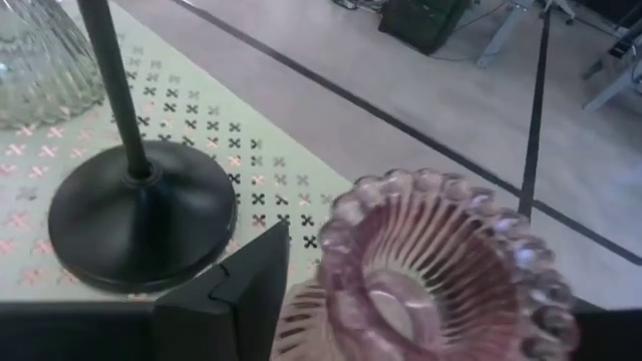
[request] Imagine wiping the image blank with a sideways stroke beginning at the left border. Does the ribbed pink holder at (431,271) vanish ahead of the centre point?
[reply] no
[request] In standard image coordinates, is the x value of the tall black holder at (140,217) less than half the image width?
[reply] yes
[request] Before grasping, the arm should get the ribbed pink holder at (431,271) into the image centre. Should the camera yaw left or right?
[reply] right
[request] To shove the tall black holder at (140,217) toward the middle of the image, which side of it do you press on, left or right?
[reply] left
